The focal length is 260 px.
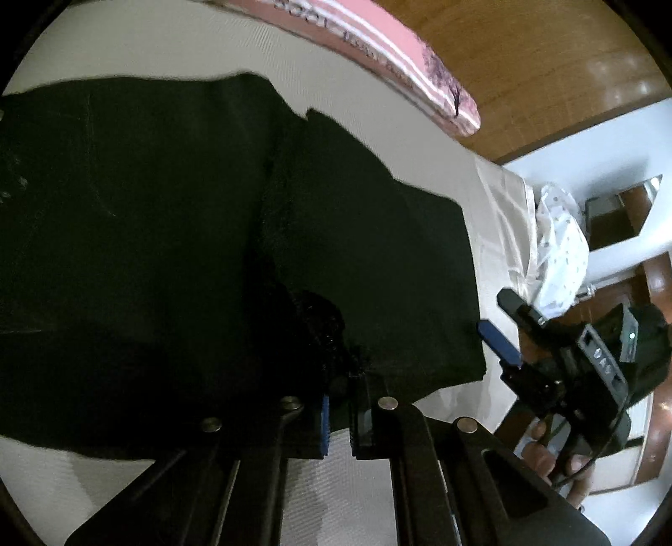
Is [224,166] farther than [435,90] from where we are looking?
No

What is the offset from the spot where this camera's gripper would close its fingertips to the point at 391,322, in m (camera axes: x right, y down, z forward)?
(0.038, -0.008, 0.049)

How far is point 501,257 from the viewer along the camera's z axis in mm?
479

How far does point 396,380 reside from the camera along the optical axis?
0.575ft

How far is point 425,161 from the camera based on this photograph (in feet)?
1.124

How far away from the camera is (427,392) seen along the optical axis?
0.195 m

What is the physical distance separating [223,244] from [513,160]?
1.018 metres

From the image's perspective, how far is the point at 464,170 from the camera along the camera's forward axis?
0.471 m

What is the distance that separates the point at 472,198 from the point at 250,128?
17.98 inches

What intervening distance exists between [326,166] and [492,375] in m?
0.369

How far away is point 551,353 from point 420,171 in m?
0.278

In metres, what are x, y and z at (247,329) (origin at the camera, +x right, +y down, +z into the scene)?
(-0.043, 0.022, 0.118)

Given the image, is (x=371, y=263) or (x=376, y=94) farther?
(x=376, y=94)

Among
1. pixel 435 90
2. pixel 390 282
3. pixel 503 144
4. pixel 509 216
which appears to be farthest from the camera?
pixel 509 216

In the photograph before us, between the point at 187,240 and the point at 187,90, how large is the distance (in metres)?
0.110

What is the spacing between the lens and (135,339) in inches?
3.38

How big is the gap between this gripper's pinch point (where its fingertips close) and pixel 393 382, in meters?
0.069

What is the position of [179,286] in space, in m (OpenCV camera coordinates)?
(-0.073, 0.001, 0.104)

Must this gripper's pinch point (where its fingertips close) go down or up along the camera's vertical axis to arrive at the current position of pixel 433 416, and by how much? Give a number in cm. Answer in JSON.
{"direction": "down", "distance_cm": 9.3}

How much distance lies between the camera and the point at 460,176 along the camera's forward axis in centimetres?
43.7

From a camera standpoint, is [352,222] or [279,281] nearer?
[279,281]

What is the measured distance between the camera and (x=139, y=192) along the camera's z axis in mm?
96

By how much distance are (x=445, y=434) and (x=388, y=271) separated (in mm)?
135

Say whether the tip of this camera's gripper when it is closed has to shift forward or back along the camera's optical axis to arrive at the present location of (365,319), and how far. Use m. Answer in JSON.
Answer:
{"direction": "forward", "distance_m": 0.035}

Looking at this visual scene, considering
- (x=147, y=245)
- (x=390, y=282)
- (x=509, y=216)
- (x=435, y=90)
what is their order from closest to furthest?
(x=147, y=245), (x=390, y=282), (x=435, y=90), (x=509, y=216)

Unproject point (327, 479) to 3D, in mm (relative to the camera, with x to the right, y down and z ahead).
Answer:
(-7, 128, 135)

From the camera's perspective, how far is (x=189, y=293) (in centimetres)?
10.7
